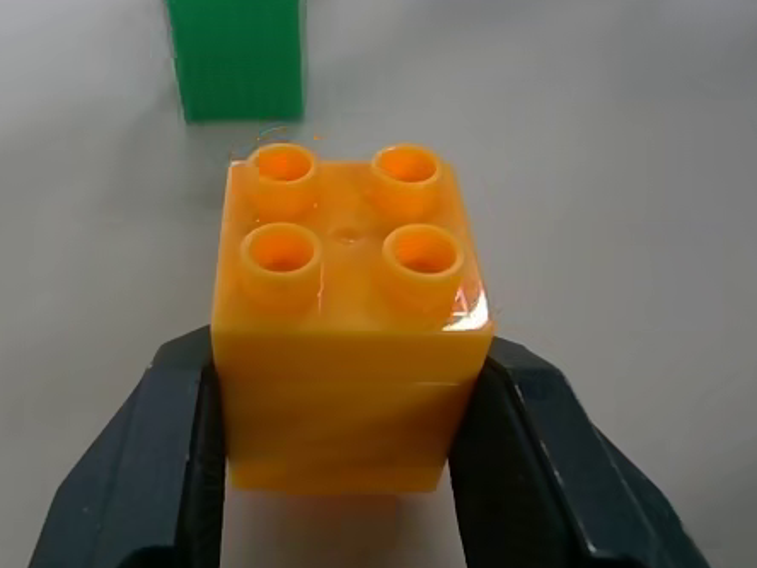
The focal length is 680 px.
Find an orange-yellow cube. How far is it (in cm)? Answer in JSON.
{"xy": [353, 323], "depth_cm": 7.6}
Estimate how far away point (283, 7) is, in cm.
16.0
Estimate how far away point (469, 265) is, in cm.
8.4
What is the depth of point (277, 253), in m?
0.08
